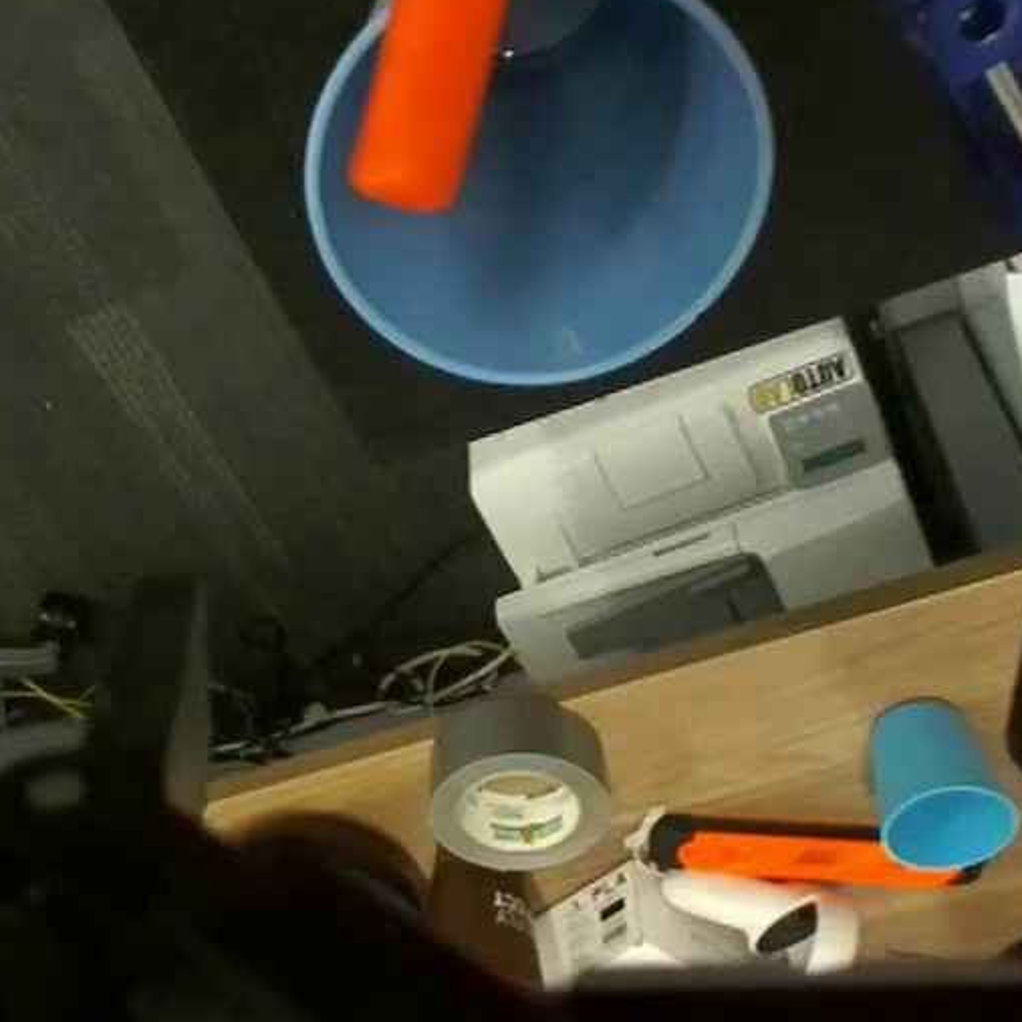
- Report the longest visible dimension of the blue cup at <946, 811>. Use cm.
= 10.0
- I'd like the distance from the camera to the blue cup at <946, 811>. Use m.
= 0.874
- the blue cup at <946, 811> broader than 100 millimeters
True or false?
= false
